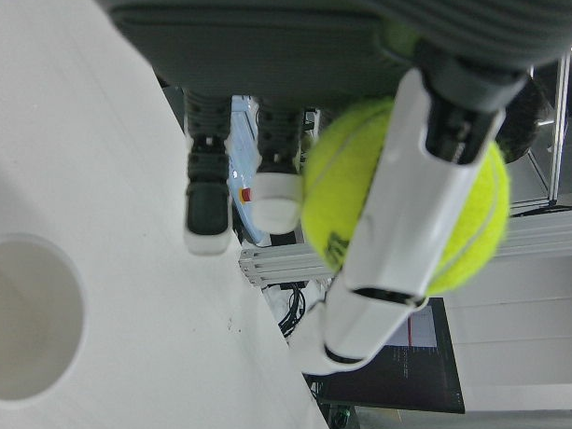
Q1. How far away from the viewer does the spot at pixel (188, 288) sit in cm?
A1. 56.6

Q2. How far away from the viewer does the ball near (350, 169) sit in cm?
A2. 10.8

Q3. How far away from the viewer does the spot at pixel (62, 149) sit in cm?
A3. 39.6

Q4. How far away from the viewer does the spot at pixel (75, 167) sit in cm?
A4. 40.8

